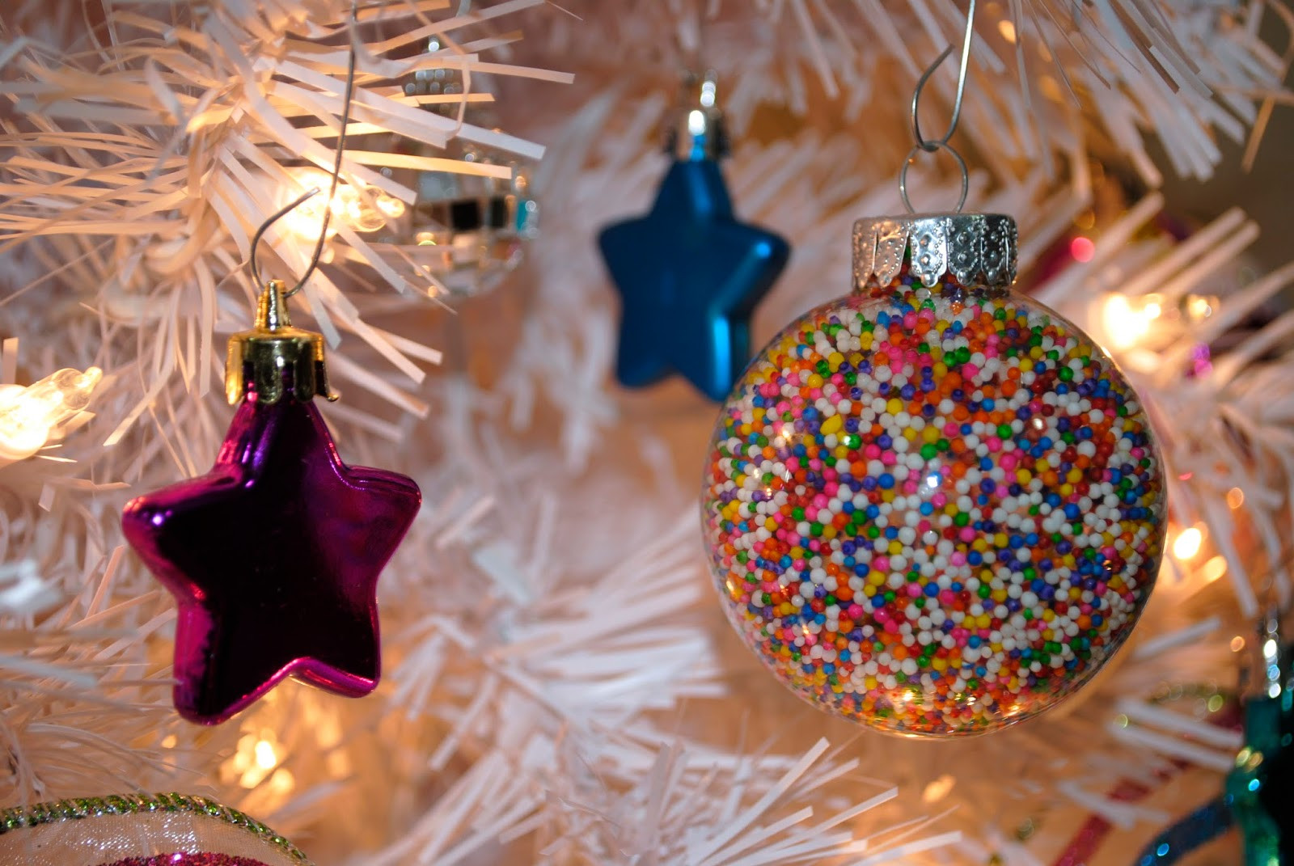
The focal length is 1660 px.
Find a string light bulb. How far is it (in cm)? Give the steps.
Pixel: (340, 206)
Edges: (282, 200), (404, 211)
Span in the image = √((404 - 282)² + (211 - 200)²) = 122 px
Real span ≈ 1.7 cm
Distance = focal length × real span / span in the image = 1660 × 1.7 / 122 = 23.1 cm
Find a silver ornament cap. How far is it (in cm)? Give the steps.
Pixel: (937, 249)
Edges: (854, 249), (1016, 249)
Span in the image = 1016 - 854 = 162 px
Real span ≈ 2.2 cm
Distance = focal length × real span / span in the image = 1660 × 2.2 / 162 = 22.5 cm
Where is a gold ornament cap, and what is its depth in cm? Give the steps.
Pixel: (276, 356)
Edges: (265, 285), (285, 396)
Span in the image = √((285 - 265)² + (396 - 285)²) = 113 px
Real span ≈ 1.5 cm
Distance = focal length × real span / span in the image = 1660 × 1.5 / 113 = 22.0 cm
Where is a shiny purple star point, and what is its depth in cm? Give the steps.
Pixel: (272, 560)
Edges: (226, 719), (310, 403)
Span in the image = √((310 - 226)² + (719 - 403)²) = 327 px
Real span ≈ 4.2 cm
Distance = focal length × real span / span in the image = 1660 × 4.2 / 327 = 21.3 cm
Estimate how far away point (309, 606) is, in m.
0.22
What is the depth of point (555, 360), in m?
0.35
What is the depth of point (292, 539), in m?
0.21
